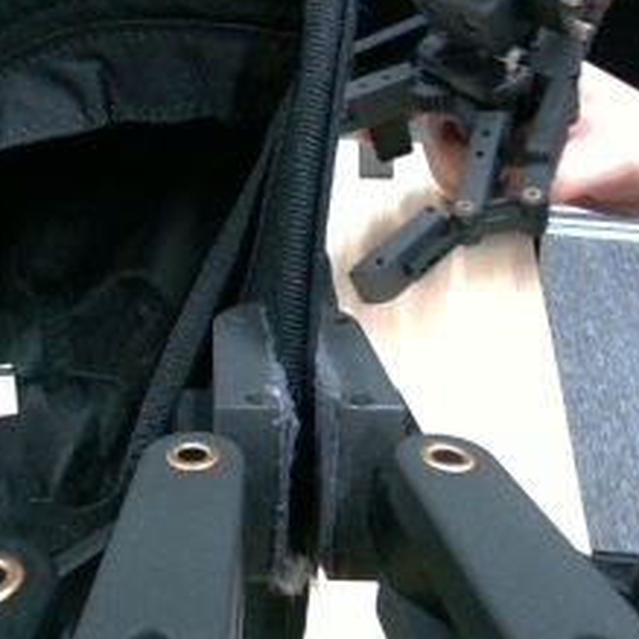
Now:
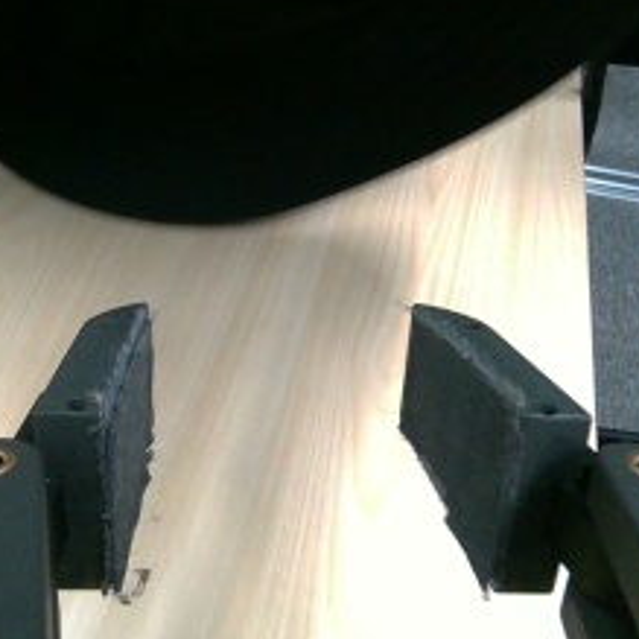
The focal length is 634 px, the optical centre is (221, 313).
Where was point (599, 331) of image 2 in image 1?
[567, 374]
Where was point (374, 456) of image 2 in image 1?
out of view
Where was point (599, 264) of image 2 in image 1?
[557, 304]
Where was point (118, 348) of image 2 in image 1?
on the gripper
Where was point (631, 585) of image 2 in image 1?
on the gripper
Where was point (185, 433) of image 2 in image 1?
out of view
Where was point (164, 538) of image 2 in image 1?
out of view
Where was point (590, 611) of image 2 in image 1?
on the gripper
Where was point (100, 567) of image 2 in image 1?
on the gripper
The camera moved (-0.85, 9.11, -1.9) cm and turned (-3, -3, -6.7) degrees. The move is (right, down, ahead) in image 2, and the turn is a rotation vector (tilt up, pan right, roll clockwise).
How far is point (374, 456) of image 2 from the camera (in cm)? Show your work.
In image 1: out of view, so can't triangulate
Depth ≈ 21.3 cm
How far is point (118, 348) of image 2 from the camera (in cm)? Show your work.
In image 1: it moves with the camera, so can't triangulate
Depth ≈ 9.0 cm
